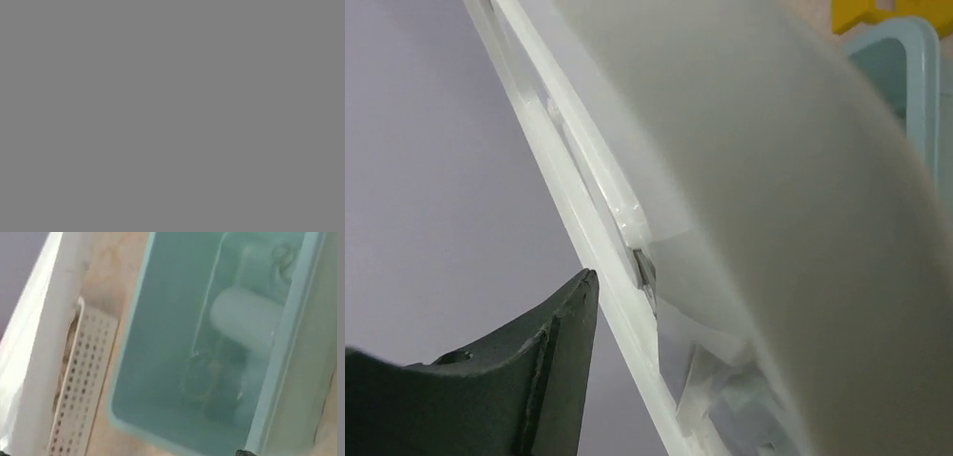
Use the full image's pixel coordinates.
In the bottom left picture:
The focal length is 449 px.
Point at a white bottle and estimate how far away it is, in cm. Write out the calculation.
Position in the image: (245, 318)
Opposite edges: (234, 342), (258, 296)
Size in pixels = sqrt((258 - 234)^2 + (342 - 296)^2) = 52 px
Actual size: about 5.8 cm
Distance = focal length * actual size / size in pixels = 449 * 5.8 / 52 = 50.1 cm
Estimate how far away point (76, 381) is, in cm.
73.6
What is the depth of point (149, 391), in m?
0.54
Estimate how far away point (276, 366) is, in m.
0.37
